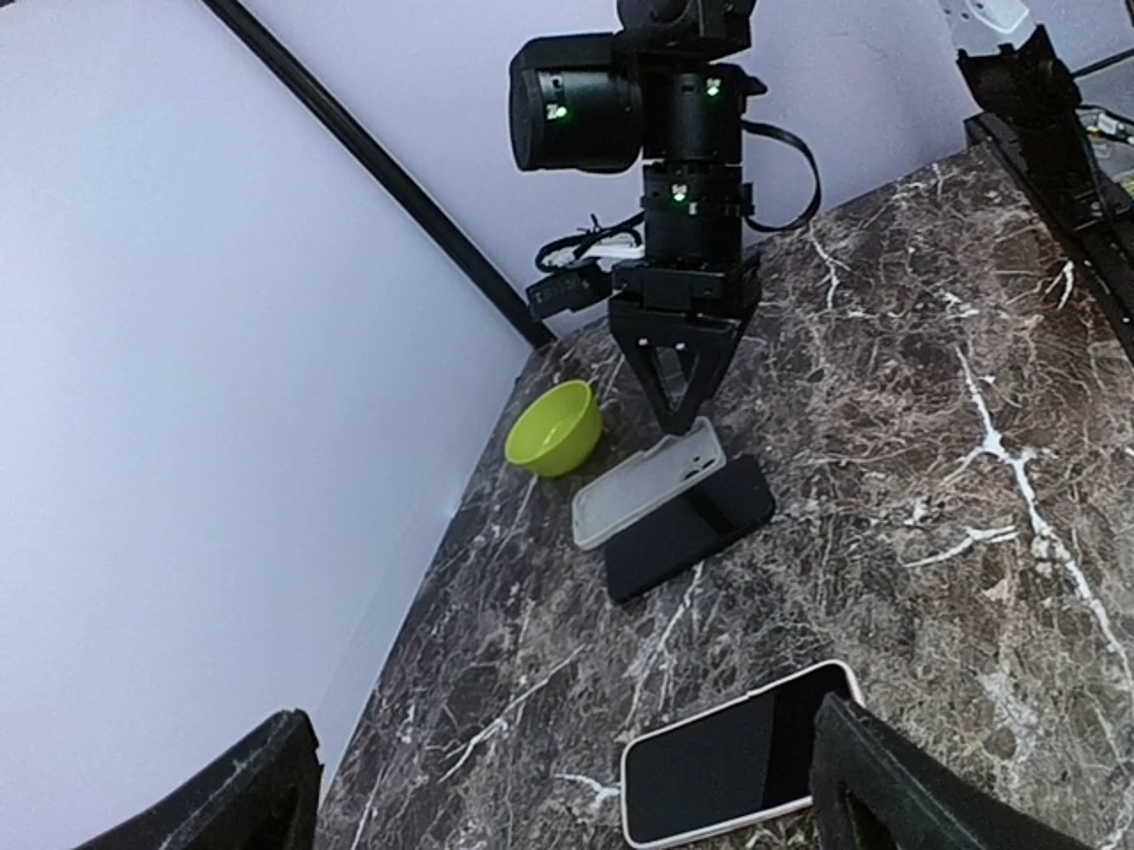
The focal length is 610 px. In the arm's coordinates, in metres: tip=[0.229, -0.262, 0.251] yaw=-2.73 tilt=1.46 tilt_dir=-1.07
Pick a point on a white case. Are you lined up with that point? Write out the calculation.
White case: pixel (660, 473)
Spot straight below the gripper: below the picture
Offset right in the picture ≈ -0.071 m
Offset up in the picture ≈ 0.373 m
Picture right, in the arm's axes = (cos(yaw), sin(yaw)) = (cos(-2.73), sin(-2.73)) = (-0.916, -0.400)
Picture up, in the arm's axes = (-sin(yaw), cos(yaw)) = (0.400, -0.916)
Move = offset right × picture right + offset up × picture up = -0.071 × (-0.916, -0.400) + 0.373 × (0.400, -0.916) = (0.214, -0.313) m
Target = tip + move = (0.229, -0.262) + (0.214, -0.313) = (0.443, -0.575) m
Distance to move = √(0.214² + (-0.313)²) = 0.379 m
Lined up (within 0.02 m)? 0.379 ≥ 0.02, so no
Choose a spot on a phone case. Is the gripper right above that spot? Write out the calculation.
Phone case: pixel (753, 819)
Spot straight below the gripper: below the picture
Offset right in the picture ≈ -0.057 m
Offset up in the picture ≈ 0.060 m
Picture right, in the arm's axes = (cos(yaw), sin(yaw)) = (cos(-2.73), sin(-2.73)) = (-0.916, -0.400)
Picture up, in the arm's axes = (-sin(yaw), cos(yaw)) = (0.400, -0.916)
Move = offset right × picture right + offset up × picture up = -0.057 × (-0.916, -0.400) + 0.060 × (0.400, -0.916) = (0.076, -0.032) m
Target = tip + move = (0.229, -0.262) + (0.076, -0.032) = (0.305, -0.294) m
Distance to move = √(0.076² + (-0.032)²) = 0.082 m
Lined up (within 0.02 m)? 0.082 ≥ 0.02, so no
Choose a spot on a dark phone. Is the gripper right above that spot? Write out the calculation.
Dark phone: pixel (695, 526)
Spot straight below the gripper: below the picture
Offset right in the picture ≈ -0.052 m
Offset up in the picture ≈ 0.289 m
Picture right, in the arm's axes = (cos(yaw), sin(yaw)) = (cos(-2.73), sin(-2.73)) = (-0.916, -0.400)
Picture up, in the arm's axes = (-sin(yaw), cos(yaw)) = (0.400, -0.916)
Move = offset right × picture right + offset up × picture up = -0.052 × (-0.916, -0.400) + 0.289 × (0.400, -0.916) = (0.163, -0.244) m
Target = tip + move = (0.229, -0.262) + (0.163, -0.244) = (0.392, -0.506) m
Distance to move = √(0.163² + (-0.244)²) = 0.293 m
Lined up (within 0.02 m)? 0.293 ≥ 0.02, so no
